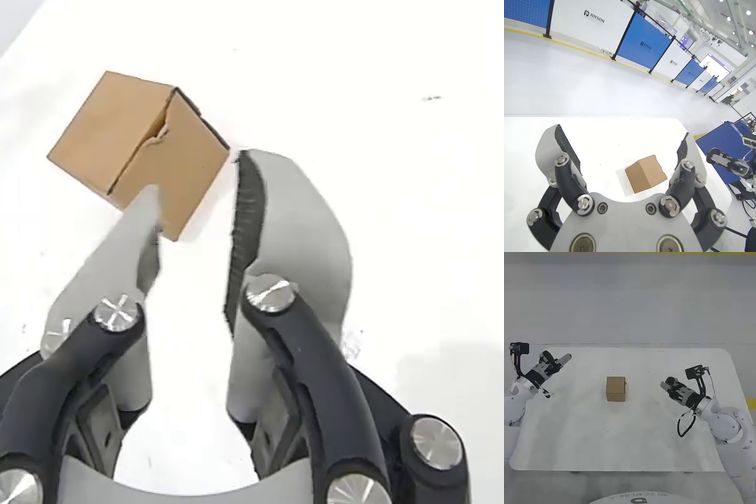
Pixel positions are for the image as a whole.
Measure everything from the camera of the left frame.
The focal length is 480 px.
Jaw opening for the carton @ (140, 145)? A rough figure will do. Don't use digits. Answer: eleven centimetres
What's the camera's distance to the carton @ (140, 145)? A rough figure will do. Don't use digits. Answer: thirty-one centimetres
